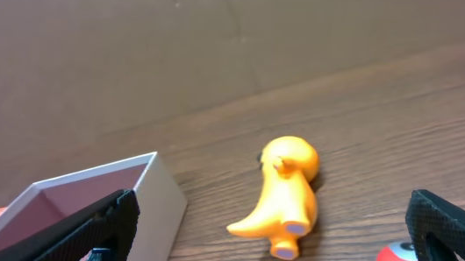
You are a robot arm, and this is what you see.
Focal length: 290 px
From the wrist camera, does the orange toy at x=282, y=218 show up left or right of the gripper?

right

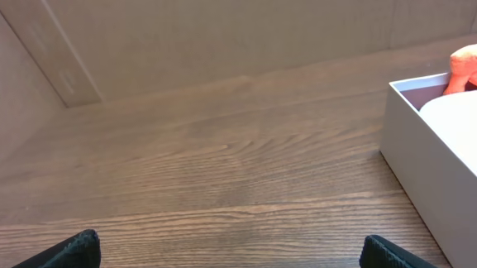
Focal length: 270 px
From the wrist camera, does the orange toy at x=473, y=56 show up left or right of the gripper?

right

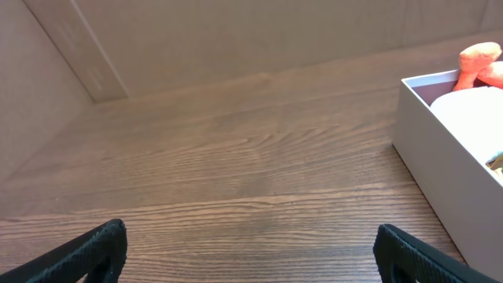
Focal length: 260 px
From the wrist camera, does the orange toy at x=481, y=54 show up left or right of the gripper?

right

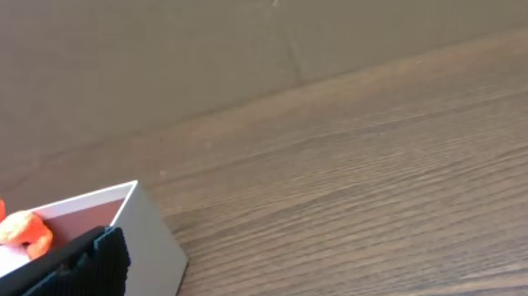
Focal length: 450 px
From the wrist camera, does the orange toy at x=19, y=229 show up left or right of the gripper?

left

